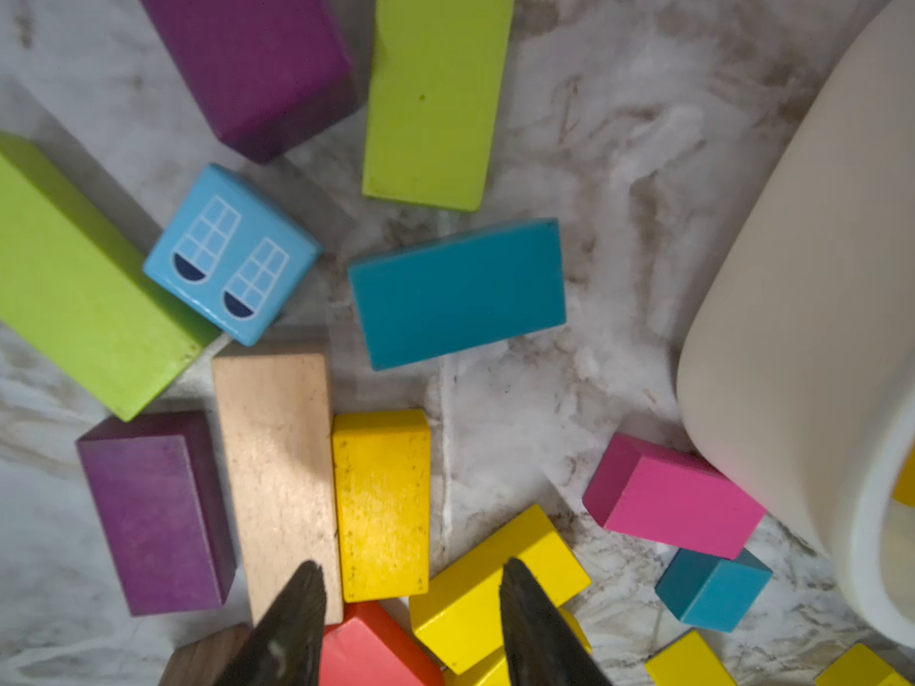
Suppose a half-photo thumbnail must include the small teal cube at (231, 255). Which half, left or right, should it show?
Left
Filling the blank in 'the short yellow block at (684, 668) is to the ___ of the small teal cube at (231, 255)', which word makes it false, left or right?
Left
Would an on-camera flash light the small teal cube at (231, 255) less strongly than the short yellow block at (684, 668)?
No
Moving straight from the camera at a steady speed, which of the short yellow block at (684, 668) or the small teal cube at (231, 255) would be reached sooner?
The small teal cube
